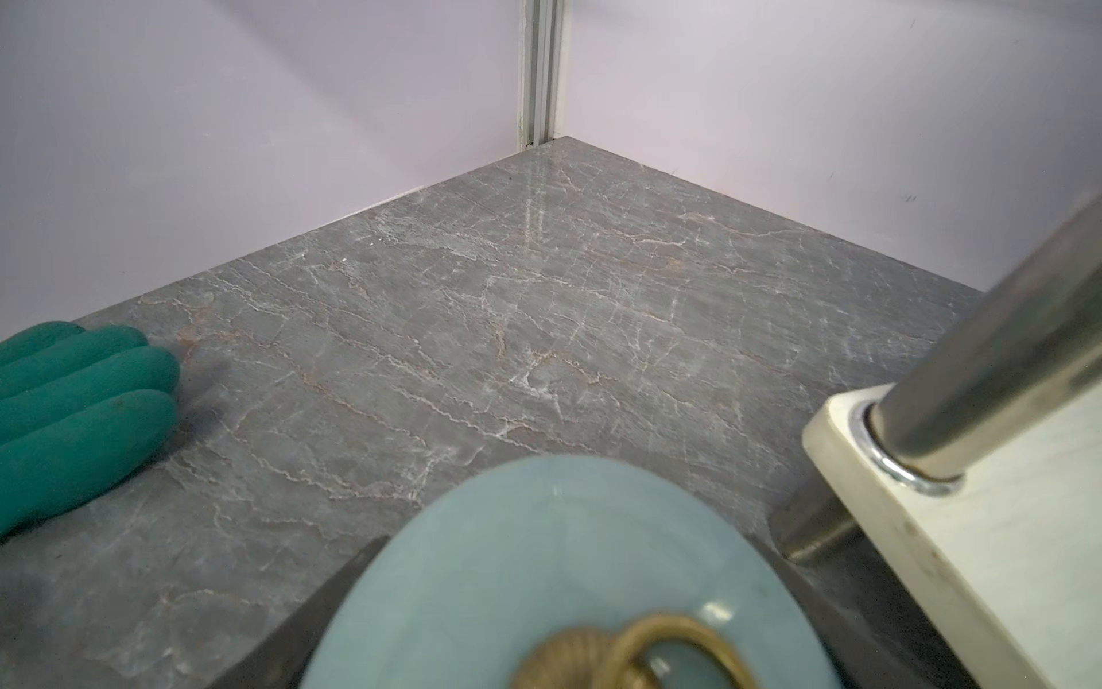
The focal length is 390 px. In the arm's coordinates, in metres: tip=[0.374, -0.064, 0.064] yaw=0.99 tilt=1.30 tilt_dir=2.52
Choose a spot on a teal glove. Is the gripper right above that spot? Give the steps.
Teal glove: pixel (112, 400)
Where the gripper would land: (535, 623)
Offset right in the picture ≈ -0.166 m
Offset up in the picture ≈ 0.058 m
Picture right, in the arm's axes = (cos(yaw), sin(yaw)) = (cos(0.99), sin(0.99)) = (0.549, 0.836)
Picture up, in the arm's axes = (-sin(yaw), cos(yaw)) = (-0.836, 0.549)
Move = offset right * picture right + offset up * picture up = -0.166 * (0.549, 0.836) + 0.058 * (-0.836, 0.549) = (-0.140, -0.107) m
New position = tip + move = (0.374, -0.064) + (-0.140, -0.107) = (0.234, -0.171) m
Length of the move = sqrt((-0.140)^2 + (-0.107)^2) = 0.176 m
Lined up (within 0.02 m)? 0.176 >= 0.02, so no
